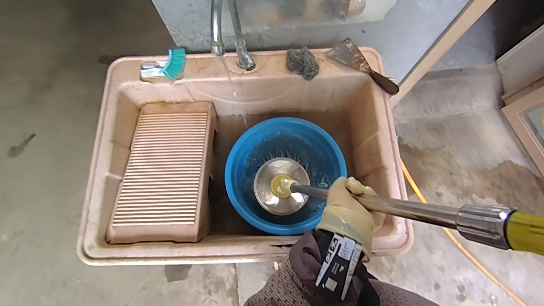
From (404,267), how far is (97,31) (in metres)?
2.38

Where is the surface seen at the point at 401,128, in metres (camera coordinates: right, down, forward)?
(0.773, -0.146, 1.506)

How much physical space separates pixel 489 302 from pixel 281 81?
4.890 feet

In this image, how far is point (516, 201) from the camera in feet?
4.61

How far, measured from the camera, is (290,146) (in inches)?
32.63

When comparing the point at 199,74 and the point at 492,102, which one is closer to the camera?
the point at 199,74

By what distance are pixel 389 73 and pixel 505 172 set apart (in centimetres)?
103.4

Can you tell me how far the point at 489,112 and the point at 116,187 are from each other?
6.394ft

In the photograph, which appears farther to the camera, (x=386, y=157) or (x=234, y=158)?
(x=234, y=158)

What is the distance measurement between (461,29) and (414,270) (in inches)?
43.72

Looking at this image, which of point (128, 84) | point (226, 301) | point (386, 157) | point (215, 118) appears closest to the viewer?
point (386, 157)

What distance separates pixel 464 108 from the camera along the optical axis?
5.024ft

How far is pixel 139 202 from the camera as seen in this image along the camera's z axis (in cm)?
68.2

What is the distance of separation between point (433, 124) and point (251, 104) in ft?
4.08

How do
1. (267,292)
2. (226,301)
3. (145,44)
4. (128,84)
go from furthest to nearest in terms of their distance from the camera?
(145,44), (226,301), (128,84), (267,292)

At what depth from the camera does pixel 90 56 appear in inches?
64.30

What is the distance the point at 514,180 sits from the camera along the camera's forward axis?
141.0cm

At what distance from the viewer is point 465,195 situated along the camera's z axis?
1411 mm

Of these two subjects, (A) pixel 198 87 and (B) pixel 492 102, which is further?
(B) pixel 492 102

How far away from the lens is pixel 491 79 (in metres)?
1.56

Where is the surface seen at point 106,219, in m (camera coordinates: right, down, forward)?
(-0.409, 0.164, 0.627)

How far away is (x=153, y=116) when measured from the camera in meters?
0.79

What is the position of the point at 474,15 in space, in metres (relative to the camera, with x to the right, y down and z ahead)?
(0.625, -0.426, 0.783)
